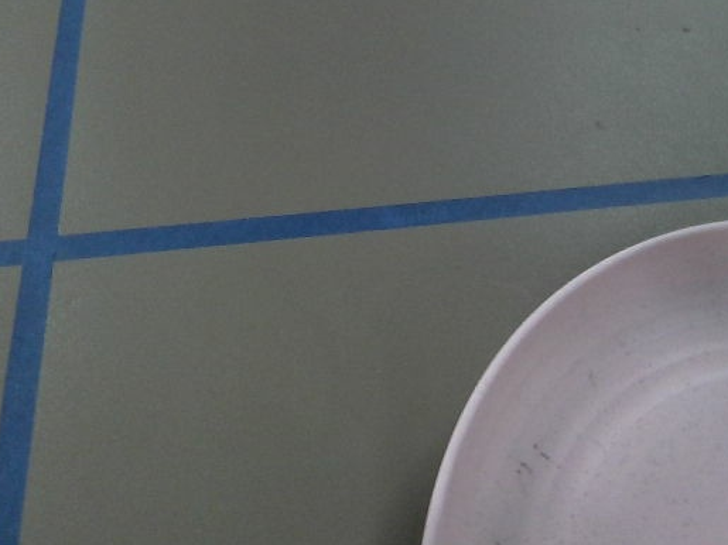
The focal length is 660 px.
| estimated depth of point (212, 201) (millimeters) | 236 |
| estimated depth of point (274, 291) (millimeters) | 219 |
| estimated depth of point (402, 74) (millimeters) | 264 |
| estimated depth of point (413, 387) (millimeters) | 204 |
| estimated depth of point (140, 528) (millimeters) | 186 |
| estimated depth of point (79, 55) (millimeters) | 267 |
